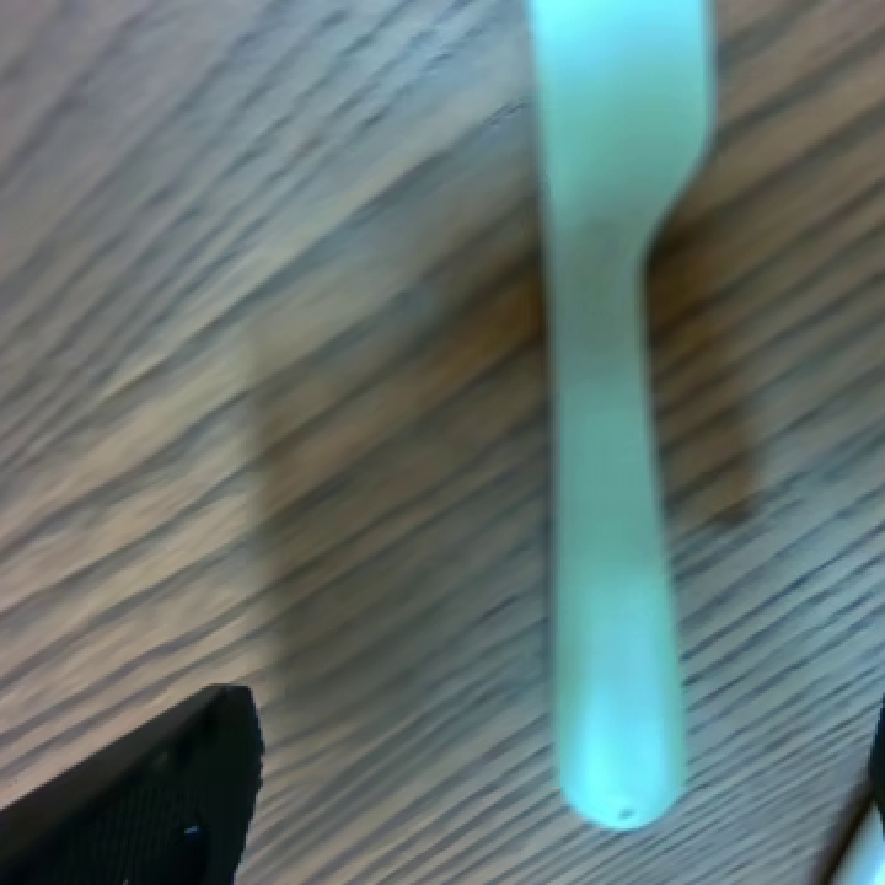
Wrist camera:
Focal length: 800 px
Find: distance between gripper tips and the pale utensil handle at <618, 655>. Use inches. 1.5 inches
